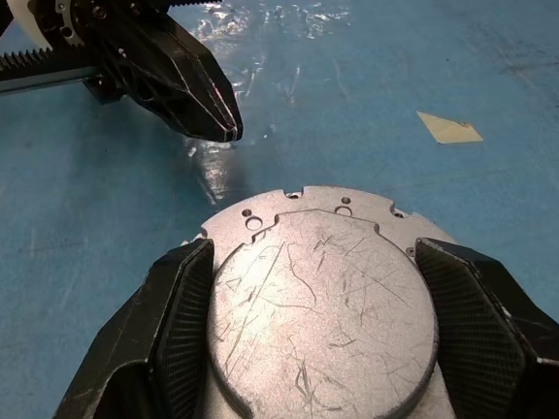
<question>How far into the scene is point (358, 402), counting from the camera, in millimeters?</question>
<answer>Its depth is about 70 millimeters.</answer>
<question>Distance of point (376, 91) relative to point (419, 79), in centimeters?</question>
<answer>Close to 3.2 centimeters.</answer>
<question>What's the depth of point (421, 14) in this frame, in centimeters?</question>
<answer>Looks like 29.8 centimeters.</answer>
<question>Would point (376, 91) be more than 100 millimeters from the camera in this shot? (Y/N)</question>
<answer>Y</answer>
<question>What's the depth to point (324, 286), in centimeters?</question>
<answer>The depth is 8.8 centimeters.</answer>
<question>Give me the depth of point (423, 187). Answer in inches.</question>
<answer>Its depth is about 6.9 inches.</answer>
